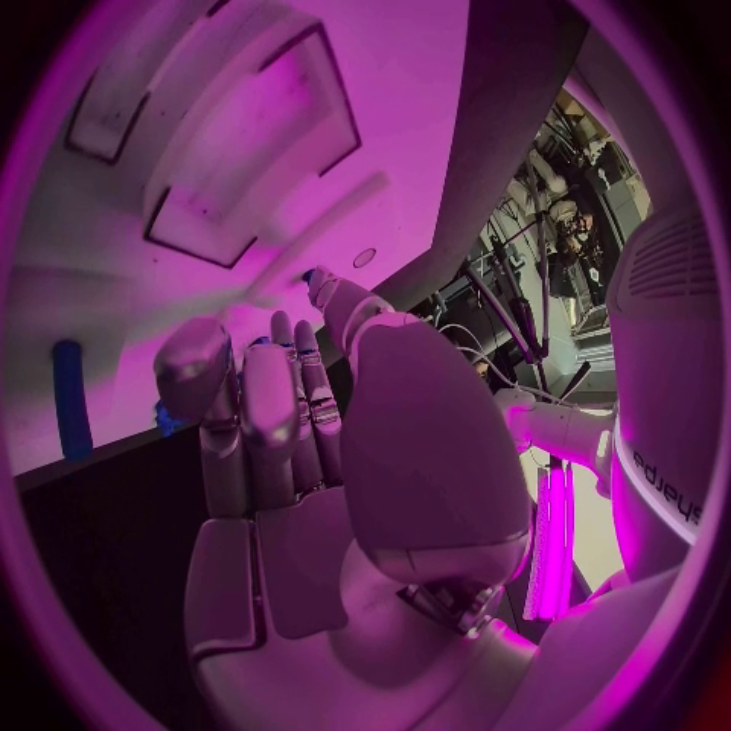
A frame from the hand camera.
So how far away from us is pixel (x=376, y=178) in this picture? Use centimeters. 10.1 centimeters
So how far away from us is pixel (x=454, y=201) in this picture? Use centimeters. 17.3 centimeters
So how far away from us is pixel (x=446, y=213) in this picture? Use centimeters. 18.8 centimeters
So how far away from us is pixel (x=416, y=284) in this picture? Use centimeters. 39.1 centimeters
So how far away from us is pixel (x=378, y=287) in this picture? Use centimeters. 27.5 centimeters
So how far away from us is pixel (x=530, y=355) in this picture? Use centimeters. 55.4 centimeters
